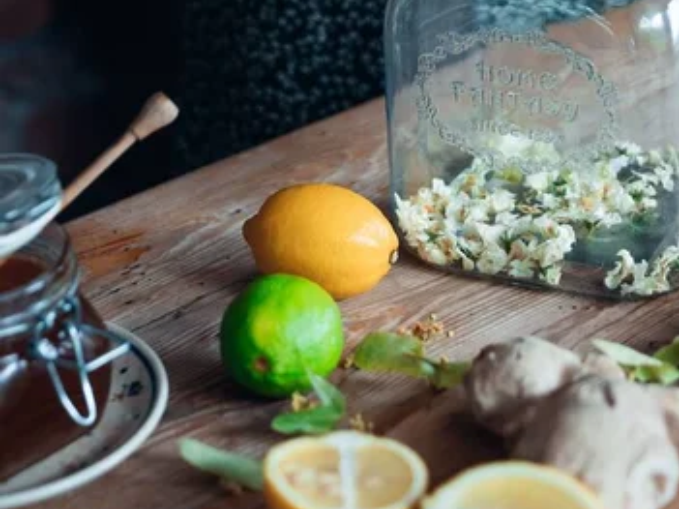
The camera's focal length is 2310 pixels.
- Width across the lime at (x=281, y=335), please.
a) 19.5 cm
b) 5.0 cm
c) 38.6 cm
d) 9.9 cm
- b) 5.0 cm
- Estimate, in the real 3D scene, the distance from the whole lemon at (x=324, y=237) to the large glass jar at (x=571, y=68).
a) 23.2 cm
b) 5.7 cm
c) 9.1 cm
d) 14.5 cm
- d) 14.5 cm
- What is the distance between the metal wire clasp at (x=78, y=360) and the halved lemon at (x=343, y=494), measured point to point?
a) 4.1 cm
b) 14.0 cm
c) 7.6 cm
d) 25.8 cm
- b) 14.0 cm
